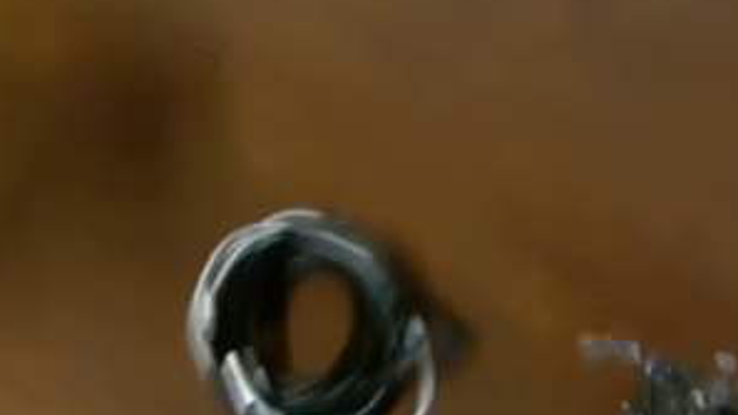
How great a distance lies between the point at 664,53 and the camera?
529 millimetres

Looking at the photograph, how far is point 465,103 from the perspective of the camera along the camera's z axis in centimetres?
52.1

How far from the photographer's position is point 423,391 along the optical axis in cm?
41.4

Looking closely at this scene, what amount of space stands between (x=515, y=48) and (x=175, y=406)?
12.24 inches

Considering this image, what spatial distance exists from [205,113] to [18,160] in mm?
135

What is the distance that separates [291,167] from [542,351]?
7.05 inches

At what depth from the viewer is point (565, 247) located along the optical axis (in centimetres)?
45.6

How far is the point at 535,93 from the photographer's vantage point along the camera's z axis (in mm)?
520

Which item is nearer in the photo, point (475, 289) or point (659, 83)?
point (475, 289)

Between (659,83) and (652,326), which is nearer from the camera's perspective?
(652,326)

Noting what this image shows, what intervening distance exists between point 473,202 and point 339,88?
4.89 inches

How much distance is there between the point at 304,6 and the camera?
0.589 meters

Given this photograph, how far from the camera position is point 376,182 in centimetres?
49.0

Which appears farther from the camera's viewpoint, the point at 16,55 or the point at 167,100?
the point at 16,55

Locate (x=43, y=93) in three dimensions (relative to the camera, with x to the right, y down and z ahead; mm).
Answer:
(-240, -84, 563)

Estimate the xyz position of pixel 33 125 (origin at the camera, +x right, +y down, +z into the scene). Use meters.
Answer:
(-0.239, -0.058, 0.544)

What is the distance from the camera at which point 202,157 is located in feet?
1.684
